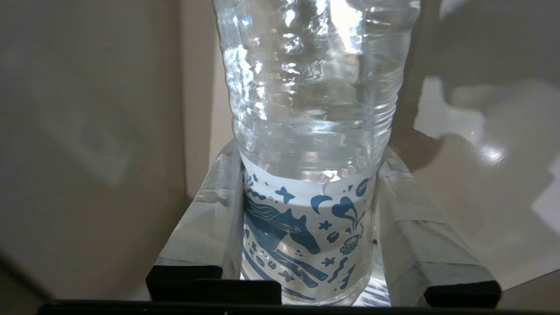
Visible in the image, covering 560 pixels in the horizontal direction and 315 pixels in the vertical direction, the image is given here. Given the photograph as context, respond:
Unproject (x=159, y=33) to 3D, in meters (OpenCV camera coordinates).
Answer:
(-0.078, -0.082, 0.181)

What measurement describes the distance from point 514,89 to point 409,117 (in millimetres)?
47

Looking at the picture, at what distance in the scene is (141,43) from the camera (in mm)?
172

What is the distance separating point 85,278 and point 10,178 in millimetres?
129

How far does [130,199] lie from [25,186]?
92 mm

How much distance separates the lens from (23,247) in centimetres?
16.3

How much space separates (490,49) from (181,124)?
0.726ft

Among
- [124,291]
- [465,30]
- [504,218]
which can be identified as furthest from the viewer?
[124,291]

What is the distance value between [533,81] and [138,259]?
1.121 feet

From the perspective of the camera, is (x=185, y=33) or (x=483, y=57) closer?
(x=483, y=57)

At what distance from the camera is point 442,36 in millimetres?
131

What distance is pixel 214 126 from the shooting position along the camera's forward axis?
0.260 m

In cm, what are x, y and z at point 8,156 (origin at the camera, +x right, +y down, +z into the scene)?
(-12.8, -0.2, 13.3)

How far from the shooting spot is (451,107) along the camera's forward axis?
14.9 centimetres

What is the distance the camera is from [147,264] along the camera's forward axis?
32.2 centimetres

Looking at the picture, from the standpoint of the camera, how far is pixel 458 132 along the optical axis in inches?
6.11

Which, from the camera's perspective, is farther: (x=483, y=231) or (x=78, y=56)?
(x=483, y=231)

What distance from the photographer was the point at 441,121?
156mm

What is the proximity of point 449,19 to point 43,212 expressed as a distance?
0.236 metres

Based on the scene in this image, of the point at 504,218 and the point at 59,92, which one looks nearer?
the point at 59,92

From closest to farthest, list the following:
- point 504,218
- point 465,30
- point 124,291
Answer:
point 465,30, point 504,218, point 124,291

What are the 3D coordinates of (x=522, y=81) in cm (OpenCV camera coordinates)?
(10.8, -3.6, 12.8)

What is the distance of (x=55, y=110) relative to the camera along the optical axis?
14.2cm
